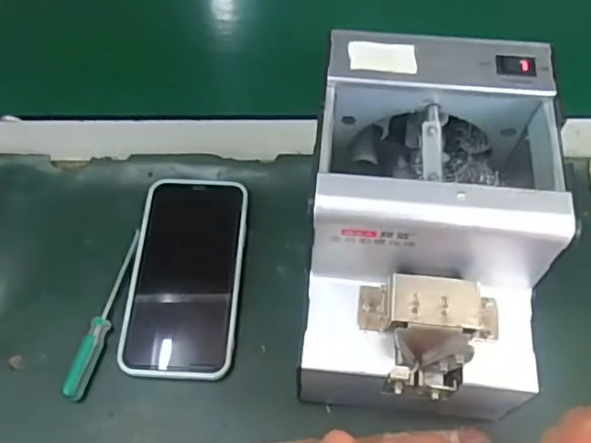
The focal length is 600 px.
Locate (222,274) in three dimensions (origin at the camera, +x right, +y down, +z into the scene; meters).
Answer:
(-0.051, 0.037, 0.418)

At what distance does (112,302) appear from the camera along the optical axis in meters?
0.411

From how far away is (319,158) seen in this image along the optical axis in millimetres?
306

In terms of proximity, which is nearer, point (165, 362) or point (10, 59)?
point (165, 362)

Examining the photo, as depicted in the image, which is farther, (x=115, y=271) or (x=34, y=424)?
(x=115, y=271)

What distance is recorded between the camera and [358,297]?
331mm

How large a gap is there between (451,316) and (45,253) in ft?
0.951

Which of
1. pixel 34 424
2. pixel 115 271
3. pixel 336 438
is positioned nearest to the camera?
pixel 336 438

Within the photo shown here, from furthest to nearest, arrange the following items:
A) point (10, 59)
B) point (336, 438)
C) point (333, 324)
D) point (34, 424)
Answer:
point (10, 59) > point (34, 424) > point (333, 324) > point (336, 438)

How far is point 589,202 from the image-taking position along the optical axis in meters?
0.454

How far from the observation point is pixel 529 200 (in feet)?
0.936

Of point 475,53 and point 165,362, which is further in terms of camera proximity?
point 165,362

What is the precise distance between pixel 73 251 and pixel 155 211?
0.210 ft

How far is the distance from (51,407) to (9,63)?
1.050 meters

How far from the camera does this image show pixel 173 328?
40.3 cm

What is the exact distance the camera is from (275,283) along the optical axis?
0.422 m

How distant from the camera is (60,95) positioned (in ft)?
4.210

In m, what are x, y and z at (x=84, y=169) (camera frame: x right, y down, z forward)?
(-0.163, -0.040, 0.463)

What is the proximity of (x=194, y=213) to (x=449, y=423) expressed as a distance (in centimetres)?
22.1

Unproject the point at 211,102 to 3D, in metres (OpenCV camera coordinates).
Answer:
(-0.205, -0.290, 1.454)

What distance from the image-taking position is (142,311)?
16.05 inches

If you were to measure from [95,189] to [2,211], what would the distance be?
7.1cm

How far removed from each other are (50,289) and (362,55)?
0.869 feet
